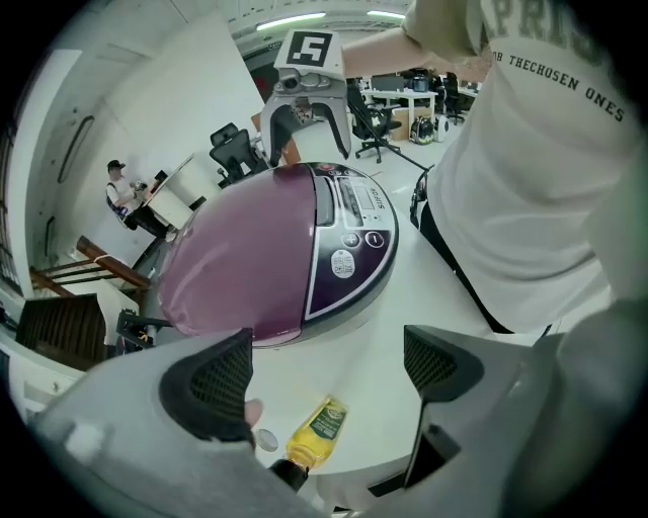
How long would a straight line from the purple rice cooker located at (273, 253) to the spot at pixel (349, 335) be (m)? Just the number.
0.230
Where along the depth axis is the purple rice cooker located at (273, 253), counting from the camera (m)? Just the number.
0.117
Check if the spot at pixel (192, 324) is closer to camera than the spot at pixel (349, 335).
Yes.
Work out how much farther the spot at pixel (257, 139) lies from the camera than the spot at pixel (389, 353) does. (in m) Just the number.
1.483
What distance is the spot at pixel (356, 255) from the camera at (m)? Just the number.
0.114
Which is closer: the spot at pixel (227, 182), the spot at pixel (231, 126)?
spot at pixel (231, 126)
